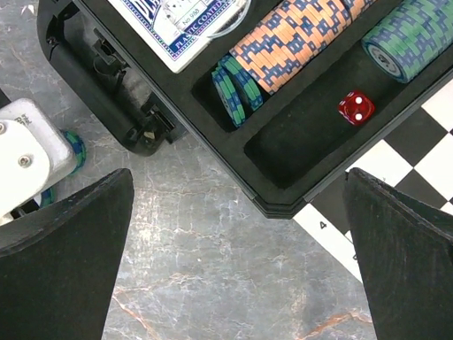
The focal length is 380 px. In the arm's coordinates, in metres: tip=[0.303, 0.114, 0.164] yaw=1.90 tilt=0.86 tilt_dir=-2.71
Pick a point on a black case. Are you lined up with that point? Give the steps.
Black case: at (296, 144)
Going straight down, the gripper lands at: (259, 151)
Offset right in the image ≈ 0.027 m
Offset up in the image ≈ 0.004 m
Image right, in the arm's axes = (cos(yaw), sin(yaw)) = (cos(1.90), sin(1.90)) = (-0.323, 0.946)
Image up, in the arm's axes = (-sin(yaw), cos(yaw)) = (-0.946, -0.323)
Move = offset right · image right + offset up · image up = 0.027 · (-0.323, 0.946) + 0.004 · (-0.946, -0.323) = (-0.013, 0.024) m
Target = tip + move = (0.303, 0.114) + (-0.013, 0.024) = (0.290, 0.138) m
Length of the move = √((-0.013)² + 0.024²) = 0.027 m
Lined up (within 0.02 m)? 0.027 ≥ 0.02, so no
